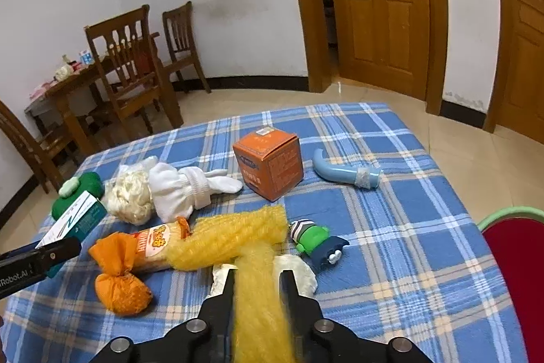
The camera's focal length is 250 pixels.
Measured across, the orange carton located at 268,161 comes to 5.8 centimetres.
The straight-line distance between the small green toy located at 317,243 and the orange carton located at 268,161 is 7.8 centimetres.
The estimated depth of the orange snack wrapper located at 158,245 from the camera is 19.4 centimetres.
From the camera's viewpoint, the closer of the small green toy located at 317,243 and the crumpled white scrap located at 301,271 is the crumpled white scrap.
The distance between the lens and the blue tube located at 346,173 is 22.2 centimetres.
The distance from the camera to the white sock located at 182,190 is 21.5 centimetres.
